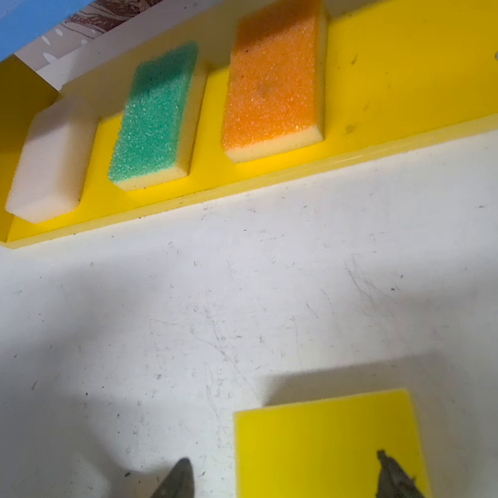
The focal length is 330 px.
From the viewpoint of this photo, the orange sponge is 22 centimetres away.
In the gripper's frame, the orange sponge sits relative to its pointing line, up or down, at 10 centimetres up.
